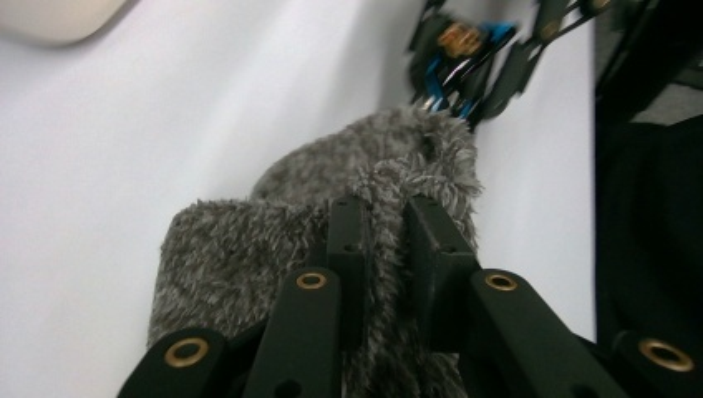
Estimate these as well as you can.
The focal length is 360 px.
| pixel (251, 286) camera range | 10.6 cm |
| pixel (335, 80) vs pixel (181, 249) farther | Pixel (335, 80) |
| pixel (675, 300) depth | 24.2 cm |
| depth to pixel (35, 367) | 16.0 cm |
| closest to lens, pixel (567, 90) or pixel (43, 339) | Pixel (43, 339) |
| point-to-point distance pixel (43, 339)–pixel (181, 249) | 11.1 cm |
